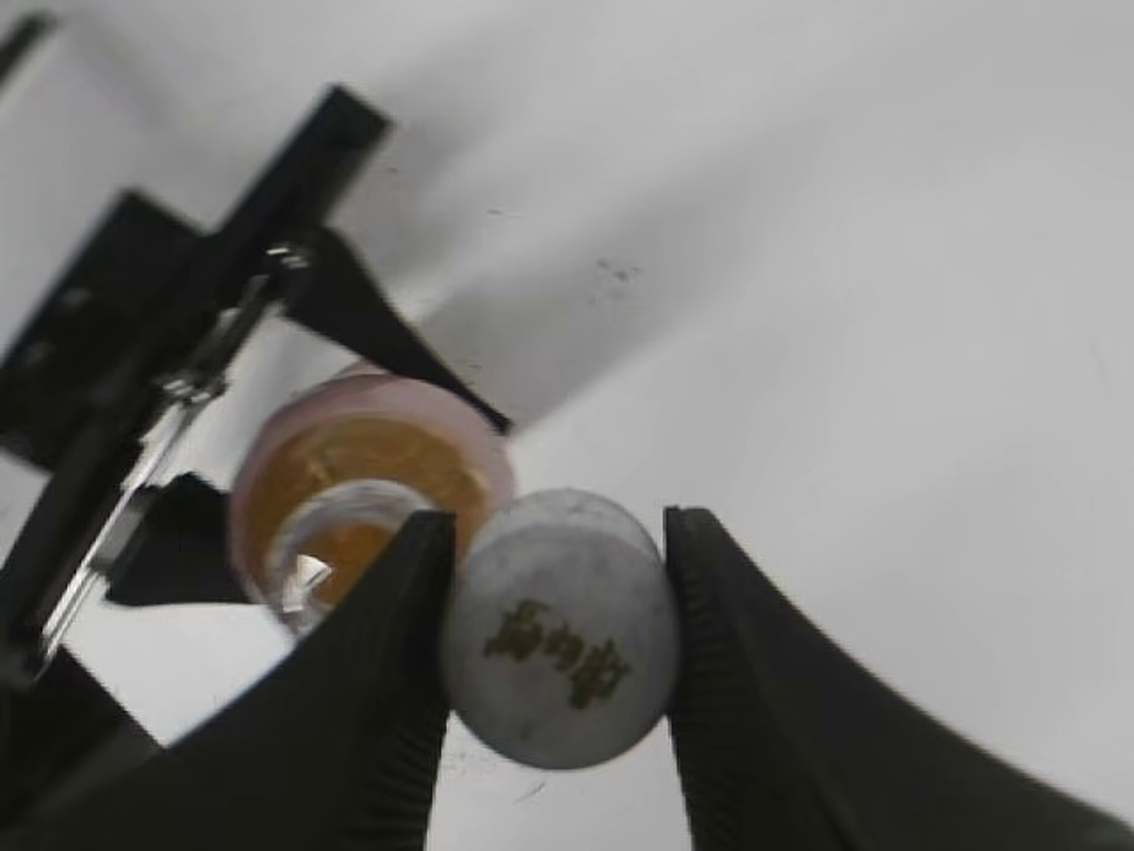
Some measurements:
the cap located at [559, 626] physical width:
1.1 inches
